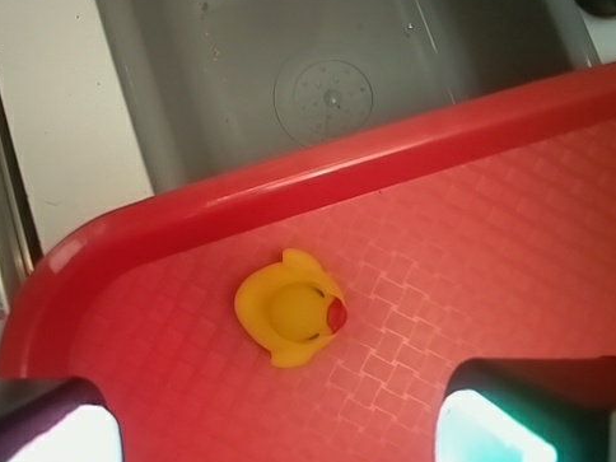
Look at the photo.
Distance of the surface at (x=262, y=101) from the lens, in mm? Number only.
178
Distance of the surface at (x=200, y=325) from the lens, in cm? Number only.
15.9
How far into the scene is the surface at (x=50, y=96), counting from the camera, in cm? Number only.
16.2
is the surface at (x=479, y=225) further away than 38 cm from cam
No.
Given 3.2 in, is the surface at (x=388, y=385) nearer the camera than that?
No.
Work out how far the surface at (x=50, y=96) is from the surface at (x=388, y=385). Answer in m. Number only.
0.183
